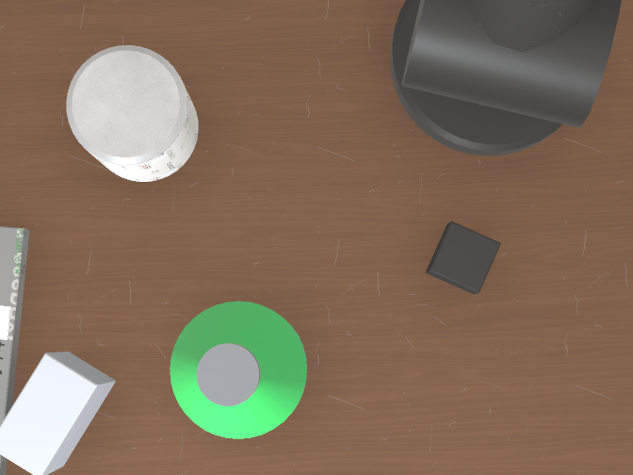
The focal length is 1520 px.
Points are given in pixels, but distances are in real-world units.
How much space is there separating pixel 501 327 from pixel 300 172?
0.17 m

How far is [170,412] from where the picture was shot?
1.02 m

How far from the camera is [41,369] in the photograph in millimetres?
932

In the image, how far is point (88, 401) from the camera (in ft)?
3.07

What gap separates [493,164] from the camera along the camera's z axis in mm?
1037

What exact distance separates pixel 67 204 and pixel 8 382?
0.413 ft

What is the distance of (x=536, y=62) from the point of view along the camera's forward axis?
0.89 m

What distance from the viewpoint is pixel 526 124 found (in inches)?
39.50

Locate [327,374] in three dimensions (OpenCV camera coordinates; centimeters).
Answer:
(0.7, 9.3, 102.6)

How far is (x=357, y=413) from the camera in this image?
1.02m

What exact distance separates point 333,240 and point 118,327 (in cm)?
15.7

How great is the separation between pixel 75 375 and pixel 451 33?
0.31 m

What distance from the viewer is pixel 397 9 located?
104.3cm

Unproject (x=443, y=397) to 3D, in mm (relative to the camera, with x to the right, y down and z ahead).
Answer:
(86, 108, 1026)

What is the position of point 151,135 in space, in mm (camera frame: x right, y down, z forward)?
(-101, -62, 926)

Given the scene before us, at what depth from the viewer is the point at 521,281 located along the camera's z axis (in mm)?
1032

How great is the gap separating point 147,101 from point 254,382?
0.26m
